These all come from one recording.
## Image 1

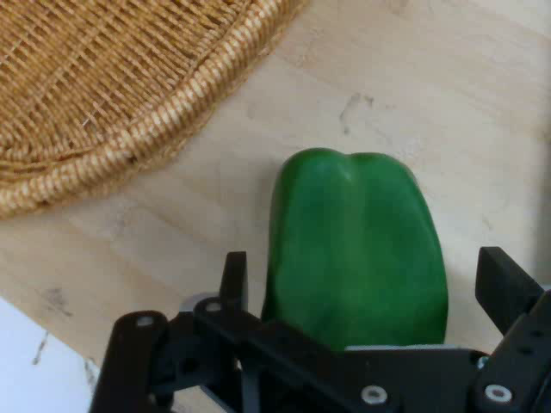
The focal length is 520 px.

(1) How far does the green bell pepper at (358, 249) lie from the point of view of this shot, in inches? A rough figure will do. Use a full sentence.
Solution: The green bell pepper at (358, 249) sits 7 inches from the camera.
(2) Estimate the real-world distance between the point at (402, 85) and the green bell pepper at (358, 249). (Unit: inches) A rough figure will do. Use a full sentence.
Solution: In the real scene, the point at (402, 85) and the green bell pepper at (358, 249) are separated by 4 inches, point to point.
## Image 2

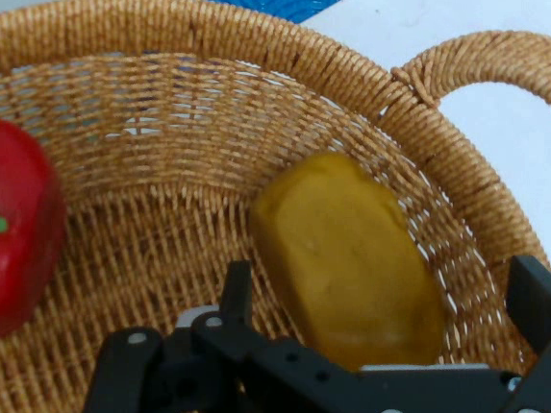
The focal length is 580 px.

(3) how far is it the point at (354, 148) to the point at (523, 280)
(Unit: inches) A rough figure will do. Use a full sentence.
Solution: Between the point at (354, 148) and the point at (523, 280), the distance is 4 inches.
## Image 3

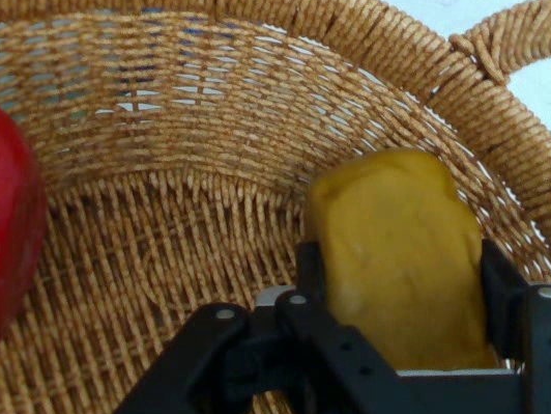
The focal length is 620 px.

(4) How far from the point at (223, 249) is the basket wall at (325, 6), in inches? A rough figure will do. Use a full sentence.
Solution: Between the basket wall at (325, 6) and the point at (223, 249), the distance is 4 inches.
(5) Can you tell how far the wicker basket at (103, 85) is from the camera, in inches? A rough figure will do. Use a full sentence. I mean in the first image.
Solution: The wicker basket at (103, 85) is at a depth of 10 inches.
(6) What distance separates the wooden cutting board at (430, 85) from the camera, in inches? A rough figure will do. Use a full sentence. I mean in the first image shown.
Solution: The picture puts the wooden cutting board at (430, 85) at a depth of 10 inches.
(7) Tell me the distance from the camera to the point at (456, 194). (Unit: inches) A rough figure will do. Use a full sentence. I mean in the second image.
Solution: From the lens, the point at (456, 194) is about 9 inches away.
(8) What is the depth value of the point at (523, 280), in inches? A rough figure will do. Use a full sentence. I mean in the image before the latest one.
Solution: The point at (523, 280) lies at roughly 7 inches from the camera.
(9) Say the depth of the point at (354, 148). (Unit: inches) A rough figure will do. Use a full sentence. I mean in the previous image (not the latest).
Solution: The point at (354, 148) lies at roughly 10 inches from the camera.
